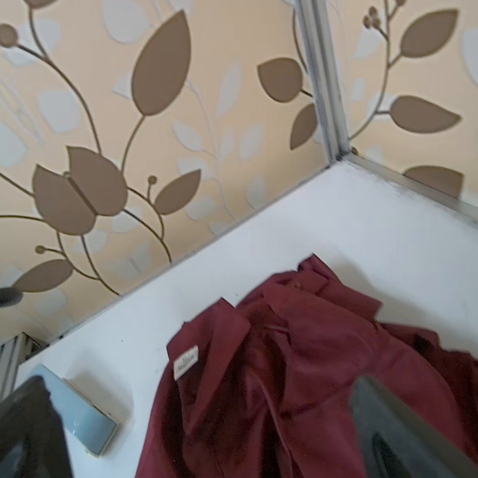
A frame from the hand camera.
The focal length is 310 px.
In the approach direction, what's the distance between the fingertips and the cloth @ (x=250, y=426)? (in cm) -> Looks like 11 centimeters.
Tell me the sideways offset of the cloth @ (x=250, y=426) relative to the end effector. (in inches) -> Just about 2 inches to the right.
